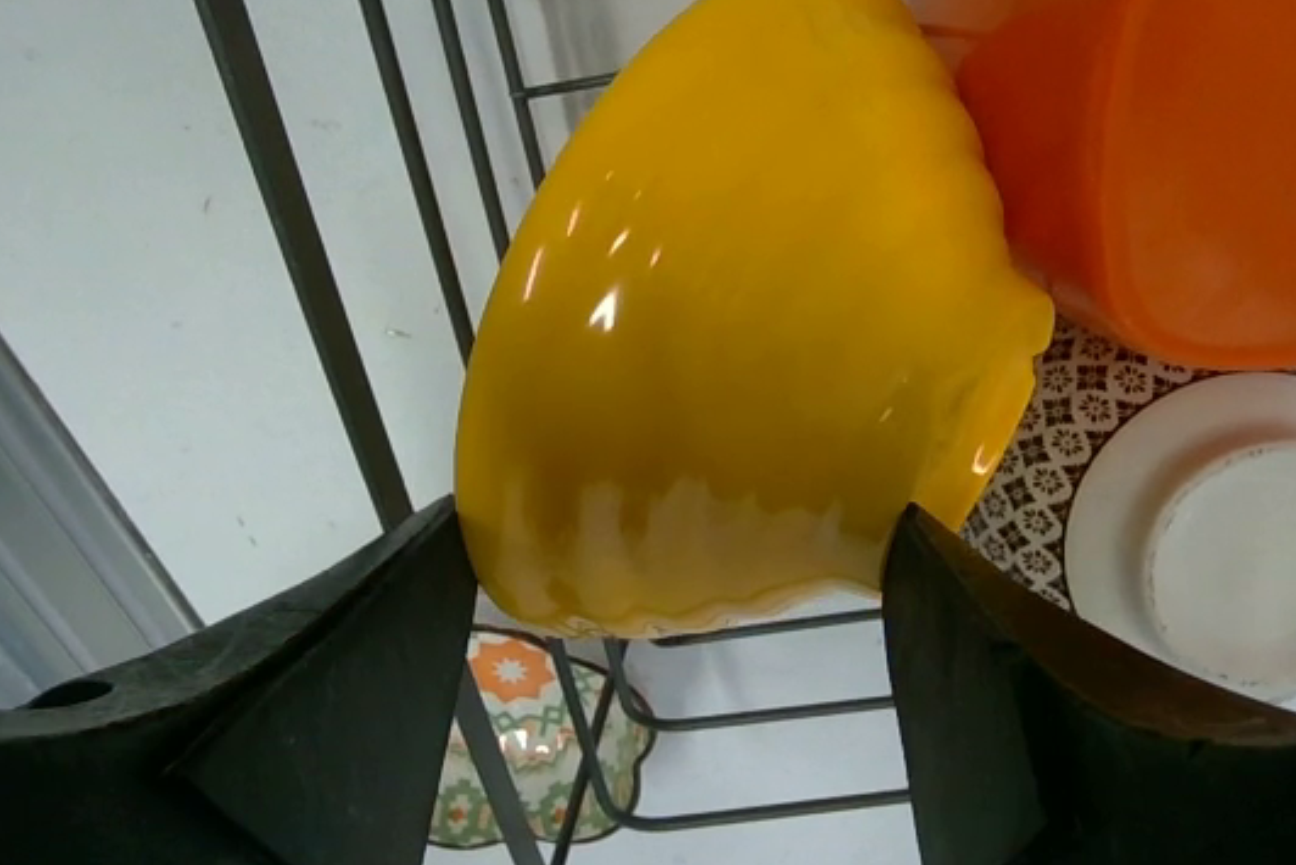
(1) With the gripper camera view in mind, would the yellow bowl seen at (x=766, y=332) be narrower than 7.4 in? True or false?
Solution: true
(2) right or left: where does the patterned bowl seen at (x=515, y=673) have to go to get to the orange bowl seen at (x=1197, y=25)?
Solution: right
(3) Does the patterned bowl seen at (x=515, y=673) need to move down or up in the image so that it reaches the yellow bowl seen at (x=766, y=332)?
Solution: up
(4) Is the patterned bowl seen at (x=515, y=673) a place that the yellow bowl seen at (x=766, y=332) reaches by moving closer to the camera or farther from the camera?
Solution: farther
